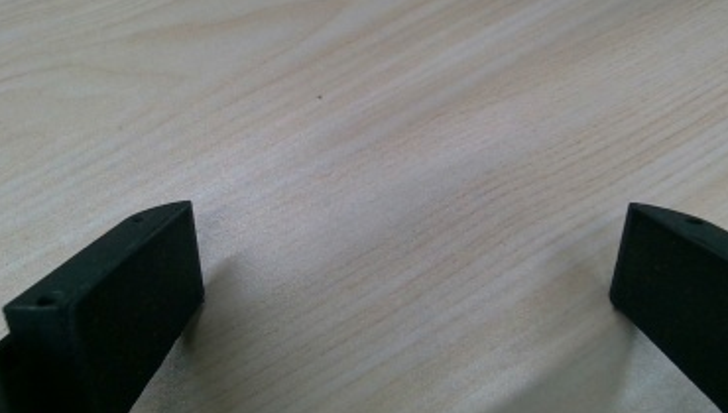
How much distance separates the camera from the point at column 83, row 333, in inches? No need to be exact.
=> 3 in
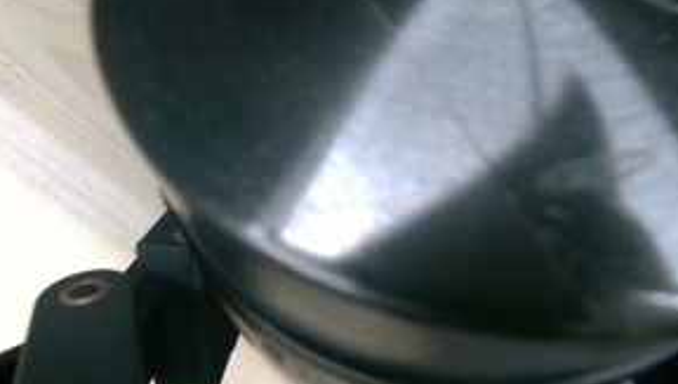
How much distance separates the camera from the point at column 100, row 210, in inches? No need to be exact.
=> 11 in
